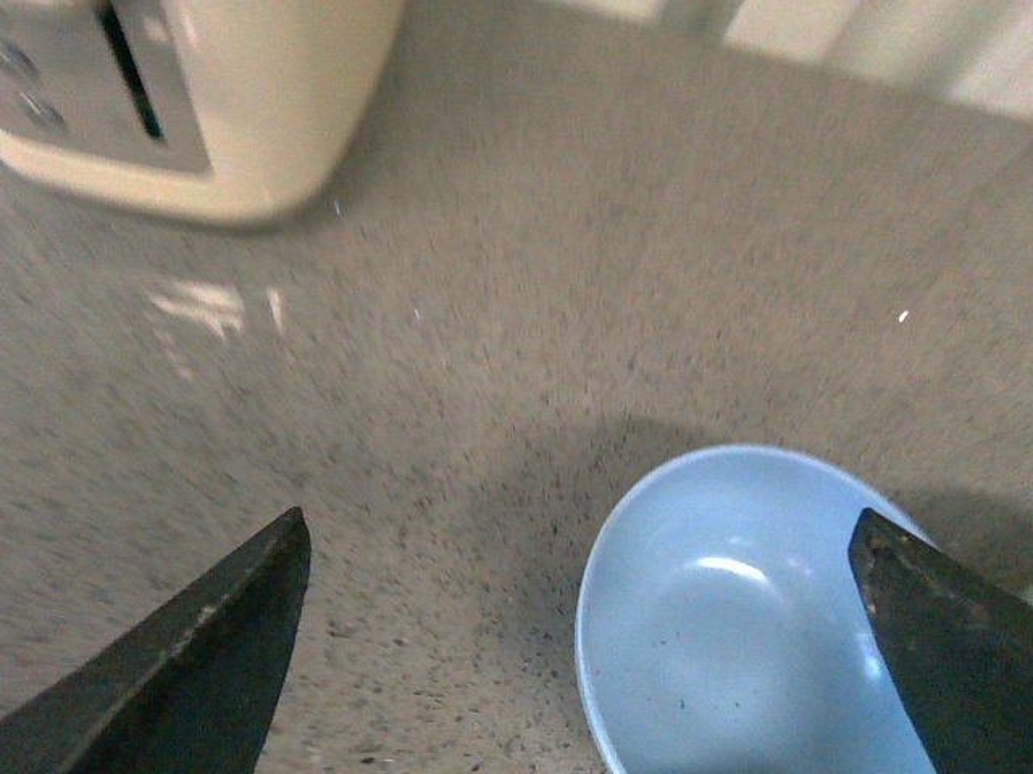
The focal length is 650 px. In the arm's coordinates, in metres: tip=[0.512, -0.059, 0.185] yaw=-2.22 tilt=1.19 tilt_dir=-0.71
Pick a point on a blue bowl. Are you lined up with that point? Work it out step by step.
Blue bowl: pixel (730, 657)
Going straight down, the gripper lands at: (464, 716)
Gap right in the picture: about 0.094 m
Gap up in the picture: about 0.022 m
Picture right, in the arm's axes = (cos(yaw), sin(yaw)) = (cos(-2.22), sin(-2.22)) = (-0.605, -0.797)
Picture up, in the arm's axes = (-sin(yaw), cos(yaw)) = (0.797, -0.605)
Move = gap right * picture right + gap up * picture up = 0.094 * (-0.605, -0.797) + 0.022 * (0.797, -0.605) = (-0.039, -0.088) m
Target = tip + move = (0.512, -0.059) + (-0.039, -0.088) = (0.473, -0.147) m
Length of the move = sqrt((-0.039)^2 + (-0.088)^2) = 0.096 m
Lined up (within 0.02 m)? 0.096 >= 0.02, so no
